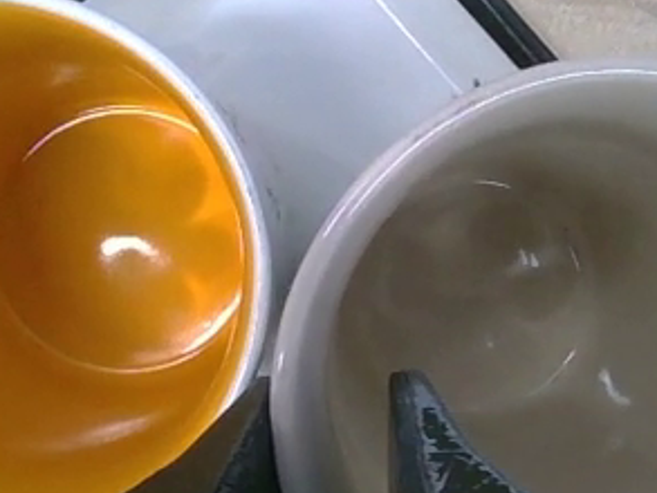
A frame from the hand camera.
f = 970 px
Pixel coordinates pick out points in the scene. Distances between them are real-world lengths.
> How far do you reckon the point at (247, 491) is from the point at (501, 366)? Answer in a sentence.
The straight-line distance between the point at (247, 491) and the point at (501, 366) is 132 millimetres.
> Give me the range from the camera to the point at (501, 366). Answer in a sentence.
From the viewpoint of this photo, the point at (501, 366) is 226 millimetres away.
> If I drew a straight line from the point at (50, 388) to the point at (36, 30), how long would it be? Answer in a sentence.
A string stretched from the point at (50, 388) to the point at (36, 30) would measure 104 millimetres.
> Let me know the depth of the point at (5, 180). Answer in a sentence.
As far as I can tell, the point at (5, 180) is 245 millimetres from the camera.
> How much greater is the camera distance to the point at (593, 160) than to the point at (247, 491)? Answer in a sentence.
The offset in depth of the point at (593, 160) relative to the point at (247, 491) is 74 millimetres.
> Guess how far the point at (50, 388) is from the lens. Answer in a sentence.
The photo places the point at (50, 388) at a depth of 233 millimetres.
